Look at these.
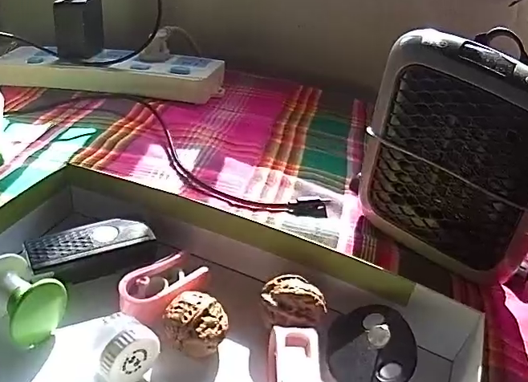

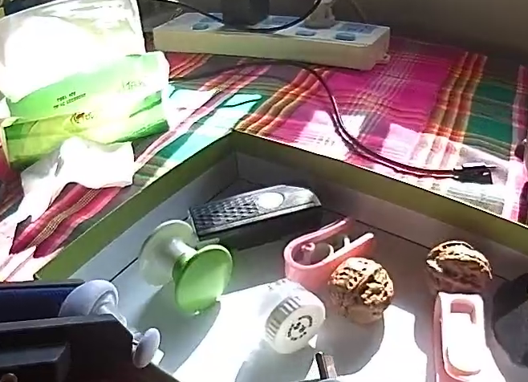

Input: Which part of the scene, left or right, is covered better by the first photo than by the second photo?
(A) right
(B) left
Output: (A)
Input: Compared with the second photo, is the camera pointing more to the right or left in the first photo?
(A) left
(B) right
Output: (B)
